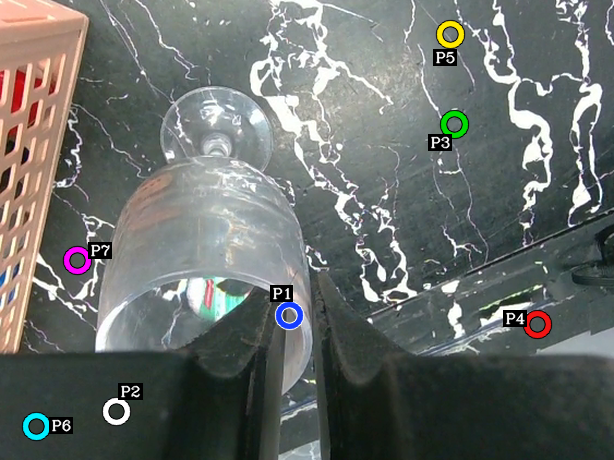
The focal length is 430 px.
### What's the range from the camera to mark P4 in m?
0.385 m

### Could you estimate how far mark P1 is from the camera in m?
0.129 m

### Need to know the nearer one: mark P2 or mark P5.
mark P2

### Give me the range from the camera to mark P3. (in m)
0.285 m

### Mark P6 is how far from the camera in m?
0.031 m

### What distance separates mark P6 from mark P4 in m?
0.428 m

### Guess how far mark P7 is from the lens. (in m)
0.295 m

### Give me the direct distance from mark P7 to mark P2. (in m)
0.301 m

